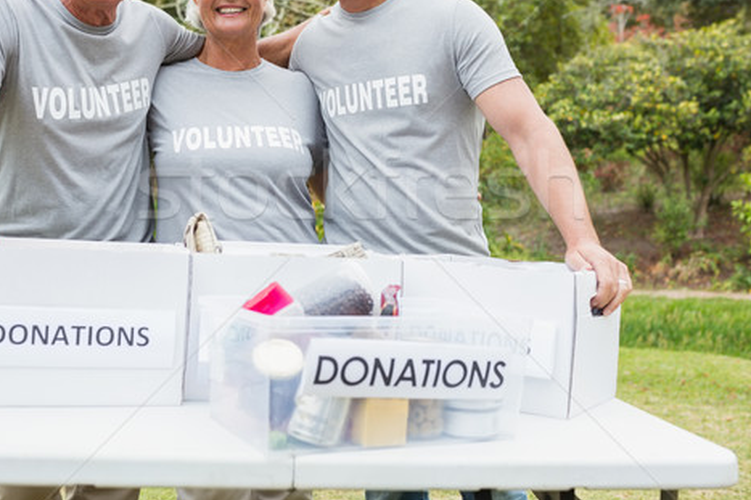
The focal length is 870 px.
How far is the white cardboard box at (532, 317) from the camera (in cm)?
156.1
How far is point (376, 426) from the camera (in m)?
1.28
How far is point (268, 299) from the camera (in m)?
1.37
